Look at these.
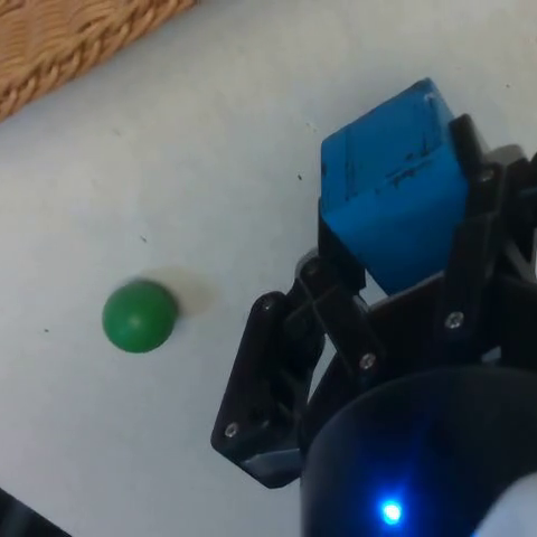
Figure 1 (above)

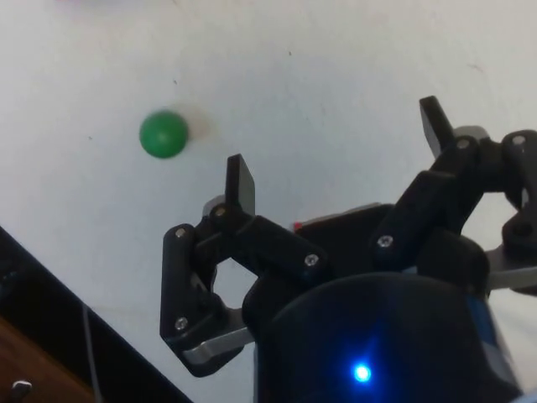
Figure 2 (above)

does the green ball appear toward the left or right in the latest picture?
left
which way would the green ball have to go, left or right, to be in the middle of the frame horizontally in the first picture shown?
right
